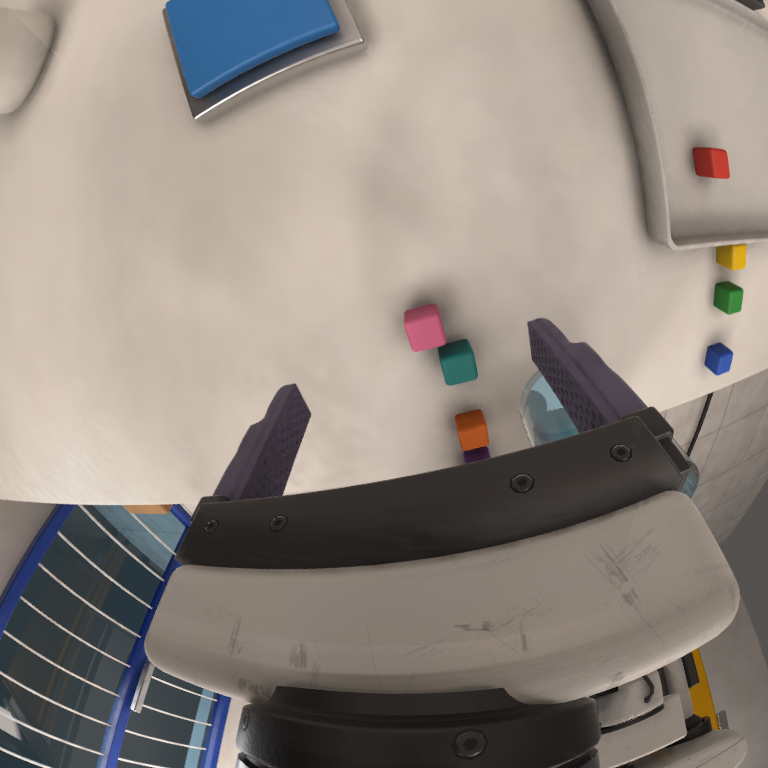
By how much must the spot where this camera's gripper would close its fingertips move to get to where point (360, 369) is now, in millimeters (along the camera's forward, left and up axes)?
(82, 29, 4)

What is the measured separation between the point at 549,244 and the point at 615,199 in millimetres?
60

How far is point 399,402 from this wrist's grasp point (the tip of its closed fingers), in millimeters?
97

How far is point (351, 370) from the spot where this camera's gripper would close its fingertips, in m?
0.090

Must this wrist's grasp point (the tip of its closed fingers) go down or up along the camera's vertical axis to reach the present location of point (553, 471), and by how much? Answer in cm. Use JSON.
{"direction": "down", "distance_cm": 2.2}

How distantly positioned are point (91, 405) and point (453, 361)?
383mm

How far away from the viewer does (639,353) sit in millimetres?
212

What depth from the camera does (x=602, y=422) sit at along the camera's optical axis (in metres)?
0.078

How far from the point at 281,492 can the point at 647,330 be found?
27.1 cm

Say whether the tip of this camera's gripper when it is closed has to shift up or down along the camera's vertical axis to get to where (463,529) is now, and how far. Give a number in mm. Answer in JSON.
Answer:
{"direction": "down", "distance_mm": 31}

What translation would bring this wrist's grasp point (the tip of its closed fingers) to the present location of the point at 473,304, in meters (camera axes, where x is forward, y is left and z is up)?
(0.052, -0.044, 0.045)

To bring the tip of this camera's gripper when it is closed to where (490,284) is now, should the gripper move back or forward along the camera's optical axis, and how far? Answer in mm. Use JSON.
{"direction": "forward", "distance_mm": 44}

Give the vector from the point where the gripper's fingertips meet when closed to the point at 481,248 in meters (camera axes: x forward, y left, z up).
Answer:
(0.033, -0.046, 0.076)

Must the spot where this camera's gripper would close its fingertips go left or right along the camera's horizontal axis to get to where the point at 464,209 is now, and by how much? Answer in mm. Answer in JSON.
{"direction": "right", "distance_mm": 34}

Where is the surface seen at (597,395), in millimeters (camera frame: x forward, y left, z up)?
(84, -62, -3)

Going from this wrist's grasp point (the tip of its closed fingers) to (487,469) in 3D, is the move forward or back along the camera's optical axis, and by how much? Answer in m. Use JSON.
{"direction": "back", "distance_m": 0.091}

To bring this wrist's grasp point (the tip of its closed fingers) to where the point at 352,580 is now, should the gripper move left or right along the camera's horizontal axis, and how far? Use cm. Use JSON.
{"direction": "left", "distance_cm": 1.8}

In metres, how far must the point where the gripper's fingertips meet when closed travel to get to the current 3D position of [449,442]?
0.132

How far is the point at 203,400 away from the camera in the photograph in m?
0.258

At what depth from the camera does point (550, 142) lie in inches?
5.67
